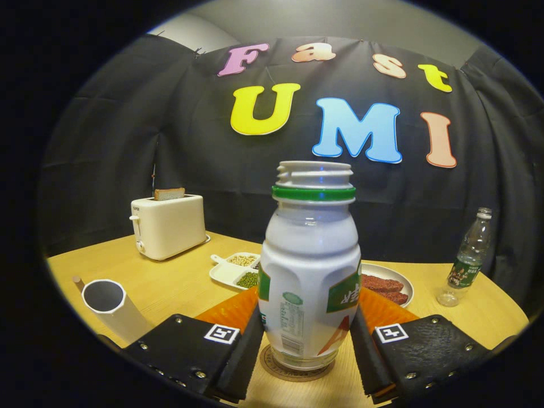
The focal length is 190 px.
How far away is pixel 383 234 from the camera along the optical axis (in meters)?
0.60

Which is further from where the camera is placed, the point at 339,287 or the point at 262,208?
the point at 262,208

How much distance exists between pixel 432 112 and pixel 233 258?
3.143 ft

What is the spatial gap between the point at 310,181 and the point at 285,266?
4.2 centimetres

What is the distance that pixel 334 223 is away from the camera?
0.07m

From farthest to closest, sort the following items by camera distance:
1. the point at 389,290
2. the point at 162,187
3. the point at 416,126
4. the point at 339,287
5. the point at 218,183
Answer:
the point at 162,187
the point at 218,183
the point at 416,126
the point at 389,290
the point at 339,287

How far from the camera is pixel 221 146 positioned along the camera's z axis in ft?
2.77

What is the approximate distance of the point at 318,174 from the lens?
7.3 cm

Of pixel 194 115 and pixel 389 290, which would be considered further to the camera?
pixel 194 115

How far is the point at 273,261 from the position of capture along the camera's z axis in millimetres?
80

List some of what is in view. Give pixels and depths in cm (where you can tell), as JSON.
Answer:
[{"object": "black cloth wall", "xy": [113, 158]}, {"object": "light wooden table", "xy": [169, 283], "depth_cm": 31.8}]

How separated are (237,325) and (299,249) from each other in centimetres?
6.2

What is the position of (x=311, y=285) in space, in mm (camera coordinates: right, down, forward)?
(15, 40, 71)

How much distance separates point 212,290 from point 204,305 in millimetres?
51

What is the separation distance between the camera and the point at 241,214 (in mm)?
807

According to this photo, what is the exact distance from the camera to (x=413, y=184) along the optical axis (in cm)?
53.6

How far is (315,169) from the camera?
2.91 inches

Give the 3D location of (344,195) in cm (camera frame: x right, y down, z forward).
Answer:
(3.0, -0.4, 7.2)
